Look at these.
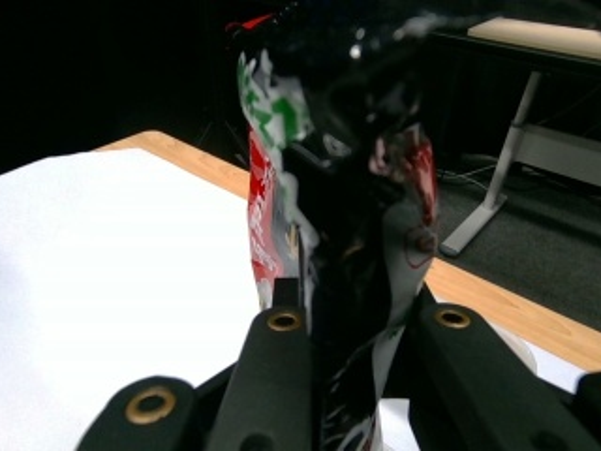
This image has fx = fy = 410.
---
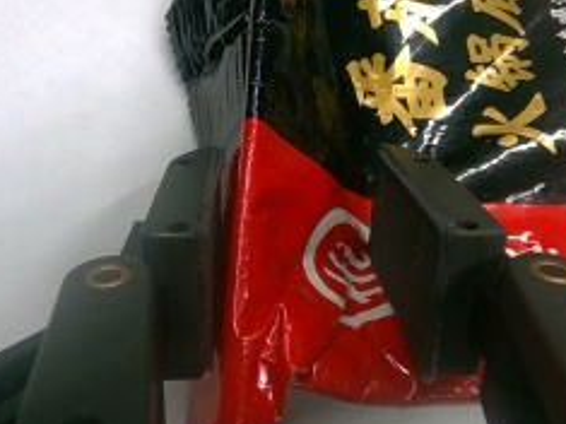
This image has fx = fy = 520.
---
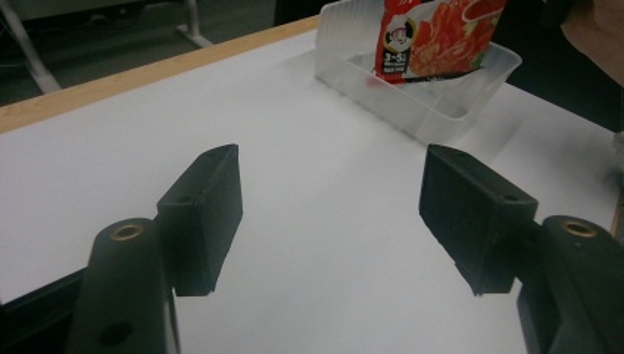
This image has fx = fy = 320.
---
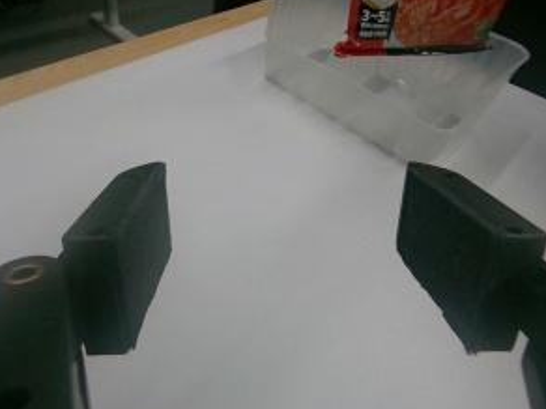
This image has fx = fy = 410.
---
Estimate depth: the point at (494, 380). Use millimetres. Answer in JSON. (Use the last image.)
{"result_mm": 263}

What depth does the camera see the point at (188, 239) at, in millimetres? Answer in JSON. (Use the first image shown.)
{"result_mm": 455}

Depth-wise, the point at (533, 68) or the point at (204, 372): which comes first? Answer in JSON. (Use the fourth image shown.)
{"result": "point at (204, 372)"}

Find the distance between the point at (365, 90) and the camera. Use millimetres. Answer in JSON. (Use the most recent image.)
{"result_mm": 383}

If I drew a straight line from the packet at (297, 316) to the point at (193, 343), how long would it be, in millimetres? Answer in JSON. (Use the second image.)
{"result_mm": 18}

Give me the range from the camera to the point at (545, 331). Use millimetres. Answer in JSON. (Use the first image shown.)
{"result_mm": 379}

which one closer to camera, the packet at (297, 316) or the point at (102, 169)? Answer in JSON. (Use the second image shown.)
{"result": "packet at (297, 316)"}

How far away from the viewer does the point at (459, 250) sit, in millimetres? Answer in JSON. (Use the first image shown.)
{"result_mm": 1482}

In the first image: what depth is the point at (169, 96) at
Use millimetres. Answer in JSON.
{"result_mm": 1315}

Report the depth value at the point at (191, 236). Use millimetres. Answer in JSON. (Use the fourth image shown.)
{"result_mm": 302}

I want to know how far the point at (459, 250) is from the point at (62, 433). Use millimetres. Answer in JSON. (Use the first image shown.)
{"result_mm": 1412}

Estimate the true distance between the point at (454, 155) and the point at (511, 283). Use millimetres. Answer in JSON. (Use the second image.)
{"result_mm": 46}

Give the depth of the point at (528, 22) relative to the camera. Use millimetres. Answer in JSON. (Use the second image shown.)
{"result_mm": 136}

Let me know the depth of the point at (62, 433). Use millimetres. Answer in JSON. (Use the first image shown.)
{"result_mm": 285}

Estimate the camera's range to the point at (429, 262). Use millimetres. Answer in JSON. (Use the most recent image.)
{"result_mm": 96}

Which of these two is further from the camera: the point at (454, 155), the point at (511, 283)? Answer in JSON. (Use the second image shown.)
{"result": "point at (454, 155)"}

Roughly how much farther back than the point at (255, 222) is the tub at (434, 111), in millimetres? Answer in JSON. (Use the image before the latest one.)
{"result_mm": 77}

